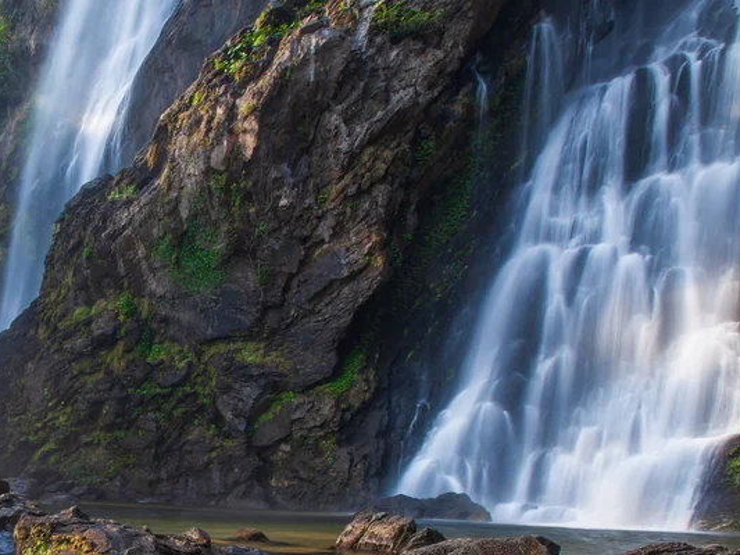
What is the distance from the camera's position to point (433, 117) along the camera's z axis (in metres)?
23.8

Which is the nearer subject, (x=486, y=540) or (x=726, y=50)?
(x=486, y=540)

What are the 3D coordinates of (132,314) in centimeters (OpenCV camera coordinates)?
(-662, 103, 2553)

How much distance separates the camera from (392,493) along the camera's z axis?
69.6 ft

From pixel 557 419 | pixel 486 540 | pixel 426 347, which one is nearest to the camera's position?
pixel 486 540

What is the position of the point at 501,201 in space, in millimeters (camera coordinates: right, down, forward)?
(3560, -2043, 24775)

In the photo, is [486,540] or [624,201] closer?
[486,540]

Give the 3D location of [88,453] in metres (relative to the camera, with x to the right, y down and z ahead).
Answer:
(-7.67, 4.78, 24.90)

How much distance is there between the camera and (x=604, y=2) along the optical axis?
26844mm

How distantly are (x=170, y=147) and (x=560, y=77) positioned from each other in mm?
11236

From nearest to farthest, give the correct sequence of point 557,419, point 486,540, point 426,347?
point 486,540 → point 557,419 → point 426,347

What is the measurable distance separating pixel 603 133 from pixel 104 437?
1557cm

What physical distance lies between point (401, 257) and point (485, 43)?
22.1 feet

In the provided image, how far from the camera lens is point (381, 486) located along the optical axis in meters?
21.7

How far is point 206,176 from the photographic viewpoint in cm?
2466

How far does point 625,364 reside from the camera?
1960cm

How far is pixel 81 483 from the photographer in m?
24.3

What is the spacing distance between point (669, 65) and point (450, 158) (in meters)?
6.03

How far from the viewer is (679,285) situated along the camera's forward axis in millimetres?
19937

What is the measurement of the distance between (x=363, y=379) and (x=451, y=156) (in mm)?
6437

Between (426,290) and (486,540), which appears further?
(426,290)

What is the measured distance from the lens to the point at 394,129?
76.2ft

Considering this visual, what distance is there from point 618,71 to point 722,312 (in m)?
8.69
